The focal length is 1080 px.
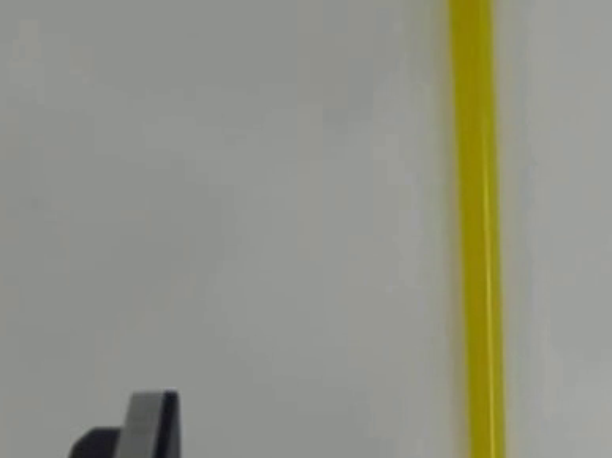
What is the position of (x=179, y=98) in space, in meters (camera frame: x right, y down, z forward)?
(-0.025, -0.025, 0.213)

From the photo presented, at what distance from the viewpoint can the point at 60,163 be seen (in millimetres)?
218

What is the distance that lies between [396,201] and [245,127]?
0.034 m

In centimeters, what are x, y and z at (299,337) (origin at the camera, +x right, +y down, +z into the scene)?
(-0.2, 2.4, 23.3)

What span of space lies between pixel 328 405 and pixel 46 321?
6.5cm

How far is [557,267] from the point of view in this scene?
0.227 m

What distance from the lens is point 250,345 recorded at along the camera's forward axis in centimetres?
23.5

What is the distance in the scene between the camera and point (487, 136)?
0.216m

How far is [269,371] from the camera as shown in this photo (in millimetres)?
237

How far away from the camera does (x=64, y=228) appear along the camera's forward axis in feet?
0.735

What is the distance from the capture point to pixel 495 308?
23.0 cm

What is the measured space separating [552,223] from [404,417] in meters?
0.055

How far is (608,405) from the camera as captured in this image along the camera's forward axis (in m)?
0.240

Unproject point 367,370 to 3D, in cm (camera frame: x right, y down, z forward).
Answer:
(1.3, 3.1, 23.7)

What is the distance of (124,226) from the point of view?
224 millimetres

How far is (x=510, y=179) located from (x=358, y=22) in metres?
0.044
